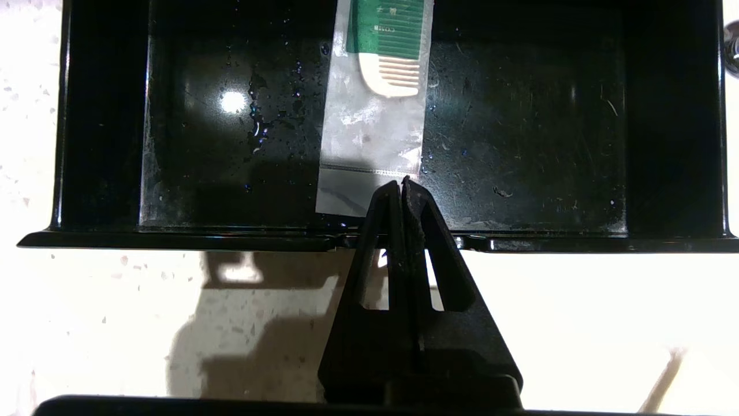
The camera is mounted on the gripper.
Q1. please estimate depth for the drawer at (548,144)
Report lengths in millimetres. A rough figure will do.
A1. ~176mm

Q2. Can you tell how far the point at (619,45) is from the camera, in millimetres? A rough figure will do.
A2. ~181mm

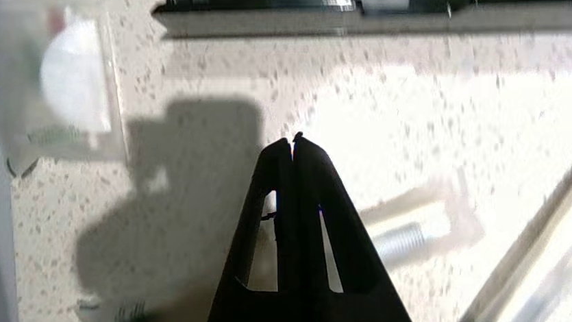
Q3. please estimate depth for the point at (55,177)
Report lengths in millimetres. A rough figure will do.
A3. ~240mm

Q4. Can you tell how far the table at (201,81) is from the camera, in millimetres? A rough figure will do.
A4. ~238mm

